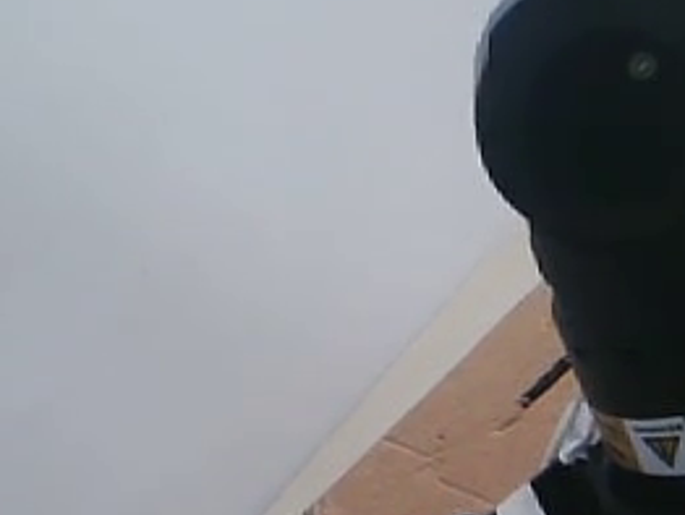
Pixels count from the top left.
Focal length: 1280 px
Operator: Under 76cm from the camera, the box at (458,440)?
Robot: yep
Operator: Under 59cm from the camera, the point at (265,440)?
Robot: nope
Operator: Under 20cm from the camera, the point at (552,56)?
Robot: nope
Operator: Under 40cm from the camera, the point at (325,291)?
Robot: nope
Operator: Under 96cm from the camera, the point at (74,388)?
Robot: yep
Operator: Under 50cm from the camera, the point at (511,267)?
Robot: nope
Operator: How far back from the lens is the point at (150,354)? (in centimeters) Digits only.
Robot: 77.9
